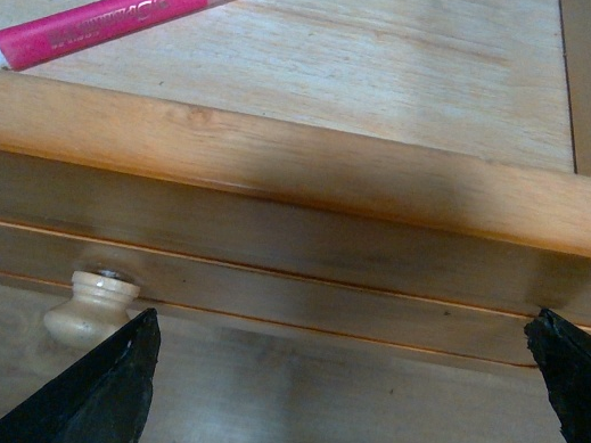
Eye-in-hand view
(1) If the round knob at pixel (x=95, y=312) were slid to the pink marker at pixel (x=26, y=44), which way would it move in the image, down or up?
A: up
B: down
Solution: A
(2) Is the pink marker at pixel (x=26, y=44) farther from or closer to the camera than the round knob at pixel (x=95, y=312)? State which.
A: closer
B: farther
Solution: B
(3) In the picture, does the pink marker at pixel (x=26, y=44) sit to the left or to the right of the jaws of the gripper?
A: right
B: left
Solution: B
